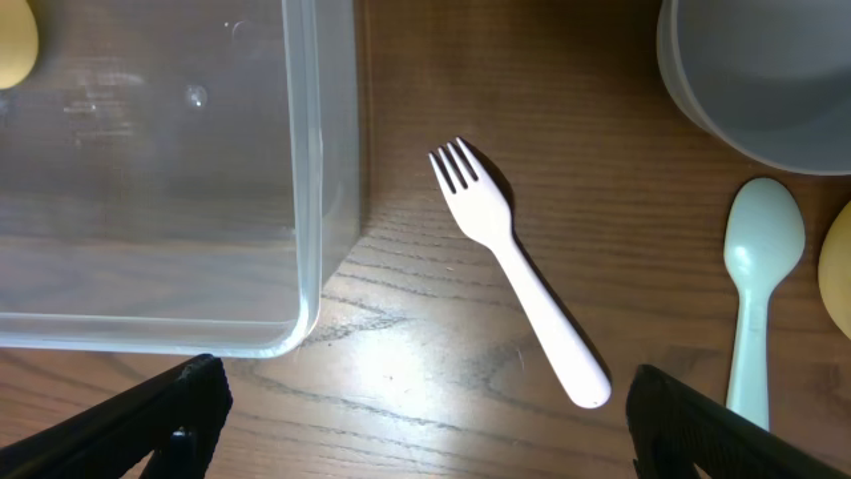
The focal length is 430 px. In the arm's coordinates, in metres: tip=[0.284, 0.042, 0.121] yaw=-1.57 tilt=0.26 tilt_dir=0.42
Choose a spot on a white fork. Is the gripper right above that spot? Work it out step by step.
White fork: pixel (519, 285)
Going straight down, the gripper lands at: (450, 254)
Offset right in the image ≈ 0.035 m
Offset up in the image ≈ -0.015 m
Image right, in the arm's axes = (cos(yaw), sin(yaw)) = (cos(-1.57), sin(-1.57)) = (0.001, -1.000)
Image up, in the arm's axes = (-sin(yaw), cos(yaw)) = (1.000, 0.001)
Move = offset right × image right + offset up × image up = 0.035 × (0.001, -1.000) + (-0.015) × (1.000, 0.001) = (-0.015, -0.035) m
Target = tip + move = (0.284, 0.042) + (-0.015, -0.035) = (0.269, 0.007) m
Distance to move = √((-0.015)² + (-0.035)²) = 0.038 m
Lined up (within 0.02 m)? 0.038 ≥ 0.02, so no
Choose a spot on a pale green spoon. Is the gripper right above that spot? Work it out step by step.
Pale green spoon: pixel (758, 285)
Going straight down, the gripper lands at: (450, 254)
Offset right in the image ≈ 0.147 m
Offset up in the image ≈ -0.009 m
Image right, in the arm's axes = (cos(yaw), sin(yaw)) = (cos(-1.57), sin(-1.57)) = (0.001, -1.000)
Image up, in the arm's axes = (-sin(yaw), cos(yaw)) = (1.000, 0.001)
Move = offset right × image right + offset up × image up = 0.147 × (0.001, -1.000) + (-0.009) × (1.000, 0.001) = (-0.009, -0.147) m
Target = tip + move = (0.284, 0.042) + (-0.009, -0.147) = (0.275, -0.105) m
Distance to move = √((-0.009)² + (-0.147)²) = 0.147 m
Lined up (within 0.02 m)? 0.147 ≥ 0.02, so no
